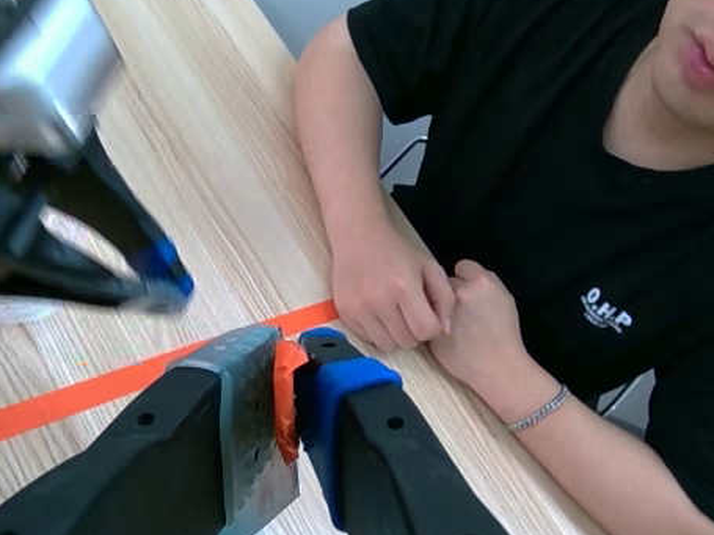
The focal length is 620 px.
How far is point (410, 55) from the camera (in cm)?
60.6
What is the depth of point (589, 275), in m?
0.58
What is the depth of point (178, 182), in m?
0.54
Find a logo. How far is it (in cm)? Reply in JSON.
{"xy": [601, 312], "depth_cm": 58.3}
